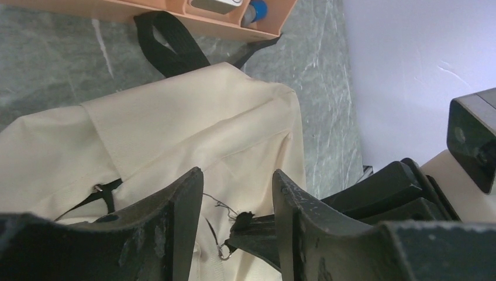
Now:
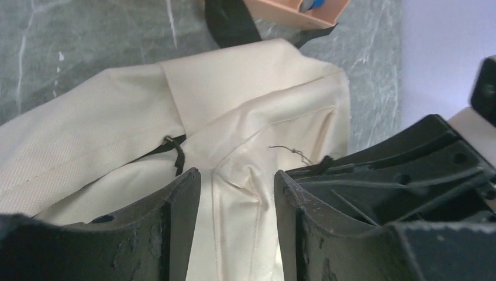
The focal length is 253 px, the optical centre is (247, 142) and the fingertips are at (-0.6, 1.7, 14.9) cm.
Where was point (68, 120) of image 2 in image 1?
out of view
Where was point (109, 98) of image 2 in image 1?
[25, 150]
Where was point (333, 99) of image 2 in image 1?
[286, 122]
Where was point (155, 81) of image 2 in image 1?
[81, 124]
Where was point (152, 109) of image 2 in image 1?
[80, 157]
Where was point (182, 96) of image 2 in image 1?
[114, 139]
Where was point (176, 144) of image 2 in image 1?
[105, 193]
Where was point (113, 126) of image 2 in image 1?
[32, 183]
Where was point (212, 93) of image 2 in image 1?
[150, 130]
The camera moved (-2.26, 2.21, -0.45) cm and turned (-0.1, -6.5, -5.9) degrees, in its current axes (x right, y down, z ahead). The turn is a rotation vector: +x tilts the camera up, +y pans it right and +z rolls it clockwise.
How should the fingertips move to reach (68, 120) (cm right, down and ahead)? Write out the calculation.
Same point in image 1: out of view, so can't triangulate
Depth ≈ 15.1 cm
Right of the camera = (x - centre x) × depth / focal length = (68 - 247) × 15.1 / 253 = -10.7 cm
Down from the camera = (y - centre y) × depth / focal length = (120 - 142) × 15.1 / 253 = -1.3 cm
Offset = (right, down, depth) - fingertips = (-10.7, -1.3, 15.1) - (-0.6, 1.7, 14.9) = (-10.1, -3.0, 0.2) cm
Is that point where the fingertips would close? no
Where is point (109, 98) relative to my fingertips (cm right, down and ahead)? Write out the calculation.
Same point in image 1: (25, 150)
Lens distortion: small
Without the rotation = (25, 150) rotated by (0.1, 6.5, 5.9) degrees = (72, 129)
Disparity in x = 72 - 109 = -37 px
Pixels from centre = 72 - 247 = -175 px
Depth = (focal length × move right - pixels from centre × move ahead) / disparity = (253 × (-2.26) - (-175) × (-0.45)) / (-37) = (-571.78 - 78.75) / (-37) = -650.53 / (-37) = 17.6 cm
Right of the camera = (x - centre x) × depth / focal length = (109 - 247) × 17.6 / 253 = -9.6 cm
Down from the camera = (y - centre y) × depth / focal length = (98 - 142) × 17.6 / 253 = -3.1 cm
Offset = (right, down, depth) - fingertips = (-9.6, -3.1, 17.6) - (-0.6, 1.7, 14.9) = (-9.0, -4.8, 2.7) cm
Is that point where the fingertips would close? no
